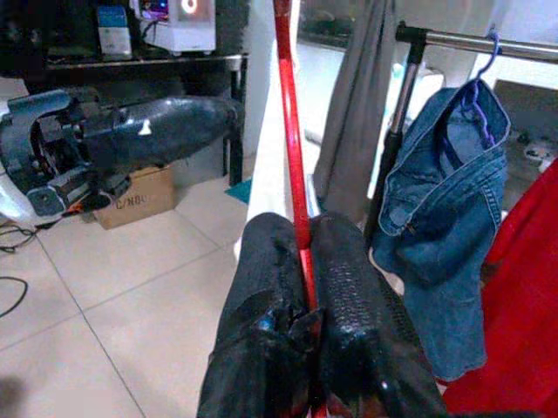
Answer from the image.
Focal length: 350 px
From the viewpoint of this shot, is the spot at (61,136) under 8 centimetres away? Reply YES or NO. NO
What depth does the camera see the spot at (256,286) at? Approximately 6.7 centimetres.
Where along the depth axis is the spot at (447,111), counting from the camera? 56.6 centimetres.
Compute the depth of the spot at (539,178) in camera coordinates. I'd estimate 60.3 centimetres.
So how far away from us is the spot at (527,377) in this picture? Estimated at 55.8 centimetres.
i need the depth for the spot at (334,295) 6.3 centimetres.
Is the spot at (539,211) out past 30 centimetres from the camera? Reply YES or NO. YES
